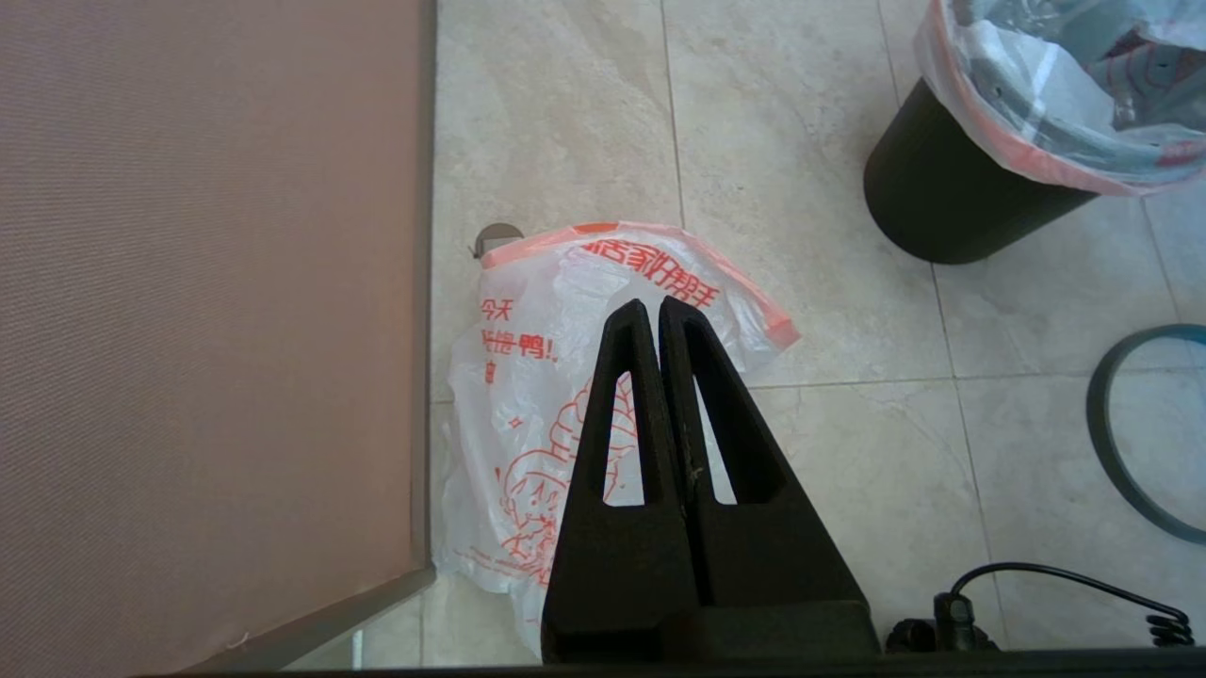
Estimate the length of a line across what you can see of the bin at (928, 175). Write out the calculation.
Real size: about 19.0 cm
Opposite edges: (877, 142), (1022, 237)
Size in pixels = sqrt((1022 - 877)^2 + (237 - 142)^2) = 173 px
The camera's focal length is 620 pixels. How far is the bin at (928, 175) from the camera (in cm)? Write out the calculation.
Distance from the camera = focal length * real size / size in pixels = 620 * 19.0 / 173 = 68.1 cm
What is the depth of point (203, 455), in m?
0.307
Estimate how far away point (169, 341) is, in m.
0.288
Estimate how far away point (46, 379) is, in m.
0.229
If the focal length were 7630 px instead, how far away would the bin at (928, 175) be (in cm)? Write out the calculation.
Distance from the camera = focal length * real size / size in pixels = 7630 * 19.0 / 173 = 838.0 cm
